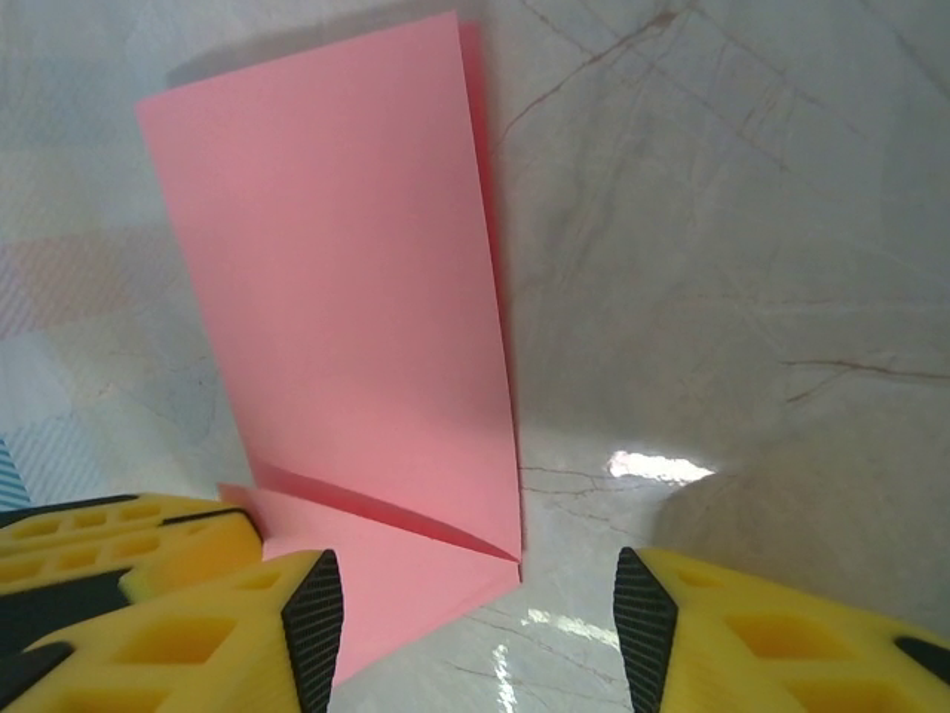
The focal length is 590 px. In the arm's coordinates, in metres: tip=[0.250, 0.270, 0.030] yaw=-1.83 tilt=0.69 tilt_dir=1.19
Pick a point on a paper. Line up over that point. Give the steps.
Paper: pixel (318, 171)
Spot straight below the gripper: (549, 514)
Gap right in the picture ≈ -0.055 m
Gap up in the picture ≈ 0.060 m
Picture right, in the arm's axes = (cos(yaw), sin(yaw)) = (cos(-1.83), sin(-1.83)) = (-0.256, -0.967)
Picture up, in the arm's axes = (-sin(yaw), cos(yaw)) = (0.967, -0.256)
Move = gap right × picture right + gap up × picture up = -0.055 × (-0.256, -0.967) + 0.060 × (0.967, -0.256) = (0.072, 0.038) m
Goal = tip + move = (0.250, 0.270) + (0.072, 0.038) = (0.322, 0.308) m
Distance to move = √(0.072² + 0.038²) = 0.081 m
Lined up already (within 0.02 m)? 0.081 ≥ 0.02, so no
